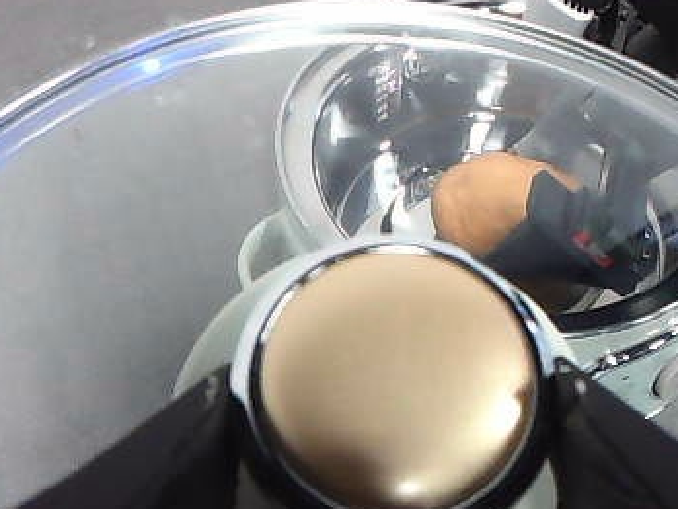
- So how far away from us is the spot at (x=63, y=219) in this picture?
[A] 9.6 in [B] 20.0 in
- B
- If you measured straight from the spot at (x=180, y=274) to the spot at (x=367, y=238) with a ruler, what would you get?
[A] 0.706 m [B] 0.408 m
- B
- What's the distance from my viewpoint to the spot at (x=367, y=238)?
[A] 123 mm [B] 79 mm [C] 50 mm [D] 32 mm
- A
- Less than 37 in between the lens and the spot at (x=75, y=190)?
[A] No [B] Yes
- B
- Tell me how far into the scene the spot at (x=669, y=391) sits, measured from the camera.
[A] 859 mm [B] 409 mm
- B
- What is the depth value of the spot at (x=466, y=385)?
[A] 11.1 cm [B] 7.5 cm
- A
